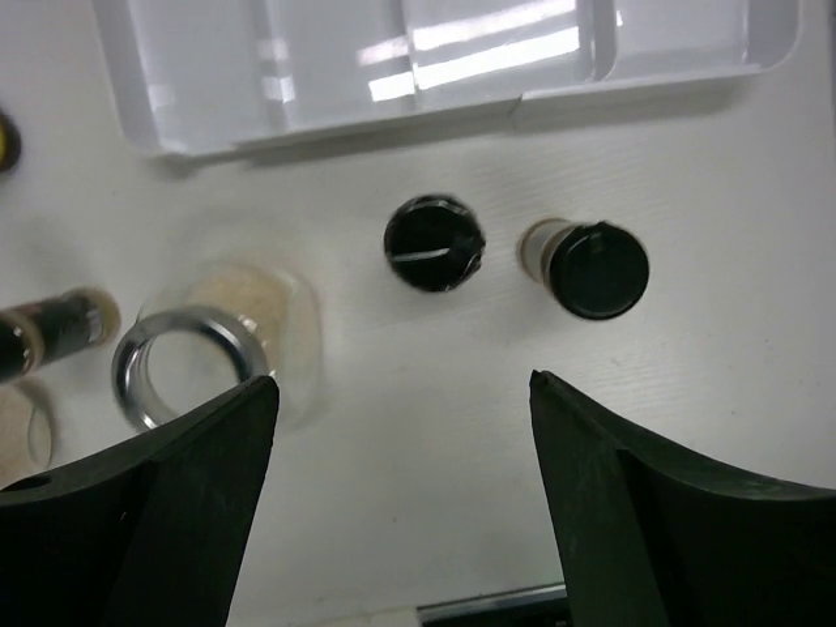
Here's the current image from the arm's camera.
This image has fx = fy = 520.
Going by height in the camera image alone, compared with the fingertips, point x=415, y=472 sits lower.
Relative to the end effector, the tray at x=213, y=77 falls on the left.
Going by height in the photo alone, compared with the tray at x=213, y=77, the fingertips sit lower.
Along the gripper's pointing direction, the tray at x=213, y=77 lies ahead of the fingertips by 216 mm.
